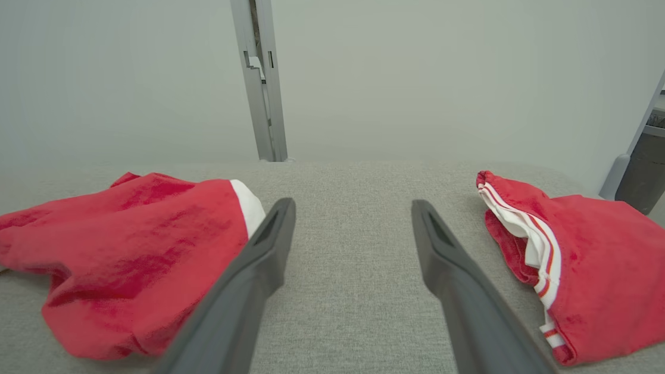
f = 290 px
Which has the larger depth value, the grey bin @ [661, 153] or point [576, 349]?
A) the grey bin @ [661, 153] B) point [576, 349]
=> A
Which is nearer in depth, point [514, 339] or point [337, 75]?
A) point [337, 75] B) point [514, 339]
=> B
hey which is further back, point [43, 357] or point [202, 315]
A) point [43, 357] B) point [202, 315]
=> A
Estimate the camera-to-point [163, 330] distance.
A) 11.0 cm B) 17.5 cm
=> B
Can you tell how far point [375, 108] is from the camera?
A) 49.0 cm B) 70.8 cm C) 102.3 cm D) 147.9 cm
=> B
